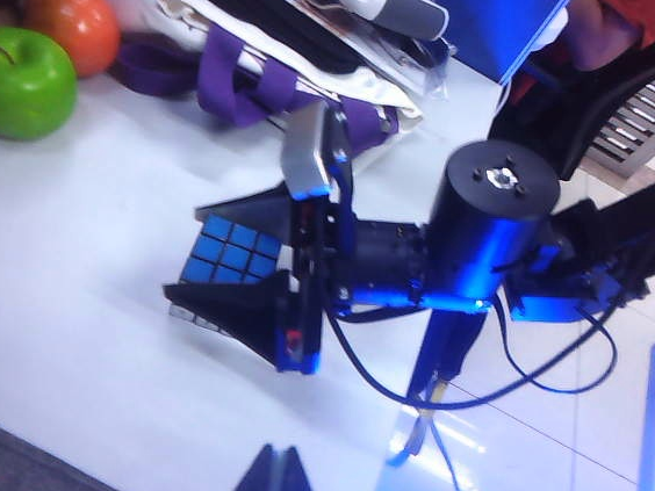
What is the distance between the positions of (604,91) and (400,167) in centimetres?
81.9

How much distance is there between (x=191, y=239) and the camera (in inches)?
16.65

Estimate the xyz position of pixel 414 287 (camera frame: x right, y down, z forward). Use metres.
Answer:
(0.054, 0.026, 0.326)

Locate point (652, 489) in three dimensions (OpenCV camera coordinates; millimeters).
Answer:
(278, 209, 452)

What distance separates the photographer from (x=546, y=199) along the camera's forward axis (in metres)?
0.275

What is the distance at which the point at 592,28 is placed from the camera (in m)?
0.994

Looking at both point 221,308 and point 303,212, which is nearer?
point 221,308

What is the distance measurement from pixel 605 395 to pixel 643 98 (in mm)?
1136

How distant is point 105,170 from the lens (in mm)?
431

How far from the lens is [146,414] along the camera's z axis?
13.30 inches

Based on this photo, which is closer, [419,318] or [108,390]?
[108,390]

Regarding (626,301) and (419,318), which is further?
(419,318)

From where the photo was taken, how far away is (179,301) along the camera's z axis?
0.326 m

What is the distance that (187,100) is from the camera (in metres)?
0.509

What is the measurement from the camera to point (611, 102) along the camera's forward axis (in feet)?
3.821

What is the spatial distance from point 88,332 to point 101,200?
0.369 feet

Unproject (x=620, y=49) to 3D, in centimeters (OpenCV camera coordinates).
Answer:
(55.8, -37.4, 100.3)

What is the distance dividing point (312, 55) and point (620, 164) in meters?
2.030

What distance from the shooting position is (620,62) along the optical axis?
1.114 metres

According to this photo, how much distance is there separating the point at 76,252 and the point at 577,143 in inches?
46.84

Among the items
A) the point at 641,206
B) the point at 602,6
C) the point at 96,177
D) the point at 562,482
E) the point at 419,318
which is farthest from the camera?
the point at 562,482

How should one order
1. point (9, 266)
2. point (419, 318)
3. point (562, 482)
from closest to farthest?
point (9, 266), point (419, 318), point (562, 482)

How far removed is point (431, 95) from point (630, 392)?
4.341ft
